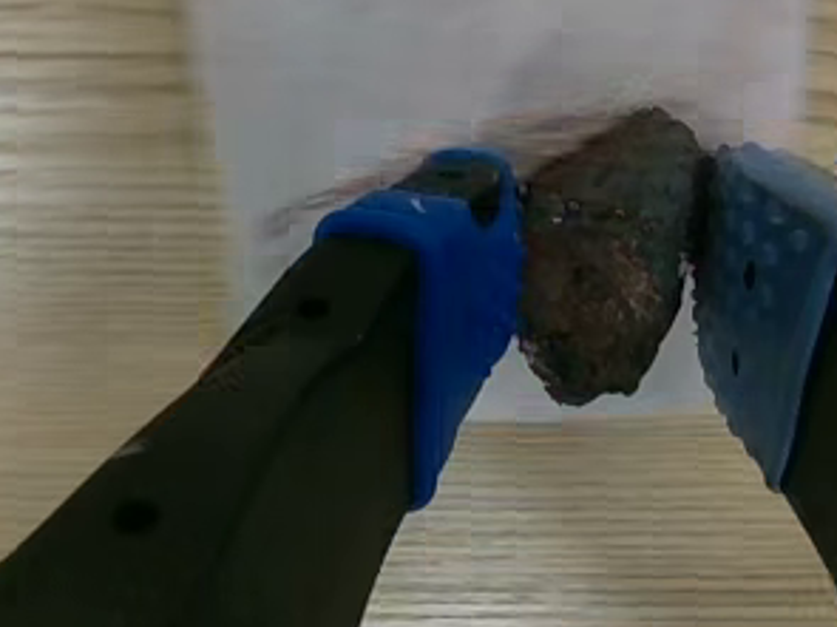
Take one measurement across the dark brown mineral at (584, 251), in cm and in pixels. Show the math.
True size: about 2.0 cm
Opposite edges: (527, 241), (683, 269)
Size in the image = sqrt((683 - 527)^2 + (269 - 241)^2) = 158 px
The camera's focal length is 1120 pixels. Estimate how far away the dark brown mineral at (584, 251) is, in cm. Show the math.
Depth = focal length * true size / size in the image = 1120 * 2.0 / 158 = 14.2 cm
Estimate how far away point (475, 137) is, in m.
0.118
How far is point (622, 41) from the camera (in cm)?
11.2
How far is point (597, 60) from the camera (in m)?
0.113
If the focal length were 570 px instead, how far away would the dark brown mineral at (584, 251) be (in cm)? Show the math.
Depth = focal length * true size / size in the image = 570 * 2.0 / 158 = 7.2 cm
